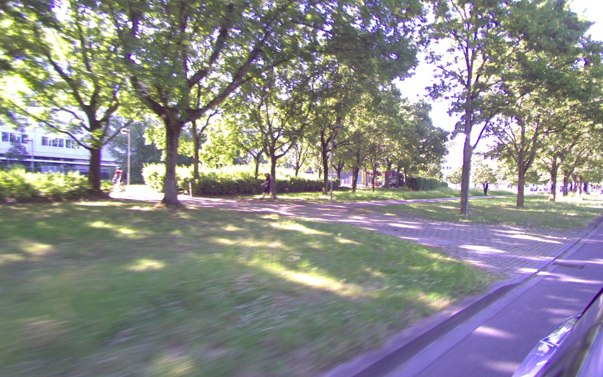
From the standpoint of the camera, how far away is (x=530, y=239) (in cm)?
888

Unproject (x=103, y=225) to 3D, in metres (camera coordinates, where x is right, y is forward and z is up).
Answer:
(-5.05, 7.97, -0.90)

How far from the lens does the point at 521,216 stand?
13230 mm

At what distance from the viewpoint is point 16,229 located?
6542mm

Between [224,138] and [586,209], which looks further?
[224,138]

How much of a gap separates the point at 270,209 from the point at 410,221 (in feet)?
19.2

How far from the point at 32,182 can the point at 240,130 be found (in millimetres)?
16359

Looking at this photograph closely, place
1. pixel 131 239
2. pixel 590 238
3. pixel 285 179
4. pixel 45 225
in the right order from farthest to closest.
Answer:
pixel 285 179
pixel 590 238
pixel 45 225
pixel 131 239

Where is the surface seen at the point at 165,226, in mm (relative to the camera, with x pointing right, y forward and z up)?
(-3456, 7977, -920)

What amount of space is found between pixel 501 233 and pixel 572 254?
7.72 ft

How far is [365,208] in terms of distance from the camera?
15615 mm

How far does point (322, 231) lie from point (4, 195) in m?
13.3

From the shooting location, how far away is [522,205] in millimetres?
19471

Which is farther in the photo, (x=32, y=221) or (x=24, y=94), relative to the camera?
(x=24, y=94)

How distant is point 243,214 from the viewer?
10.7 m

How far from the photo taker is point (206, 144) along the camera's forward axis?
26.5 m

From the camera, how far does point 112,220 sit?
8643 millimetres

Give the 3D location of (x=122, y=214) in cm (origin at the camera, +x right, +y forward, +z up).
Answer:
(-568, 993, -79)

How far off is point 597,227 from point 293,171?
27491 mm

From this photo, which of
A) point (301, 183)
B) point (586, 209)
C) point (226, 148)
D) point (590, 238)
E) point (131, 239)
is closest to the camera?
point (131, 239)

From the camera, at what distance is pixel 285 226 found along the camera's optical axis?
8.47 m

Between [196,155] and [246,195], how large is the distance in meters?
4.38

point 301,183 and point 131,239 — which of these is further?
point 301,183
